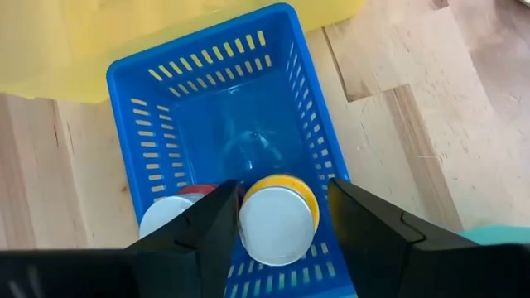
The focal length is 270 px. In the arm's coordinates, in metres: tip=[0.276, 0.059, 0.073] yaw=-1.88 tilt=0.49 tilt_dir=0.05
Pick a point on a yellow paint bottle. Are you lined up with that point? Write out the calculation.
Yellow paint bottle: pixel (277, 223)
Spot straight below the gripper: (289, 192)
Error right in the image ≈ -0.003 m
Error up in the image ≈ -0.010 m
Image right, in the arm's axes = (cos(yaw), sin(yaw)) = (cos(-1.88), sin(-1.88)) = (-0.304, -0.953)
Image up, in the arm's axes = (-sin(yaw), cos(yaw)) = (0.953, -0.304)
Move = error right × image right + error up × image up = -0.003 × (-0.304, -0.953) + (-0.010) × (0.953, -0.304) = (-0.009, 0.006) m
Goal = tip + move = (0.276, 0.059) + (-0.009, 0.006) = (0.267, 0.065) m
Distance to move = √((-0.009)² + 0.006²) = 0.011 m
Lined up (within 0.02 m)? 0.011 < 0.02, so yes
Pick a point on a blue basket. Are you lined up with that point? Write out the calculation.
Blue basket: pixel (166, 92)
Spot straight below the gripper: (289, 192)
Error right in the image ≈ -0.092 m
Error up in the image ≈ 0.064 m
Image right, in the arm's axes = (cos(yaw), sin(yaw)) = (cos(-1.88), sin(-1.88)) = (-0.304, -0.953)
Image up, in the arm's axes = (-sin(yaw), cos(yaw)) = (0.953, -0.304)
Move = error right × image right + error up × image up = -0.092 × (-0.304, -0.953) + 0.064 × (0.953, -0.304) = (0.089, 0.068) m
Goal = tip + move = (0.276, 0.059) + (0.089, 0.068) = (0.365, 0.127) m
Distance to move = √(0.089² + 0.068²) = 0.112 m
Lined up (within 0.02 m)? 0.112 ≥ 0.02, so no
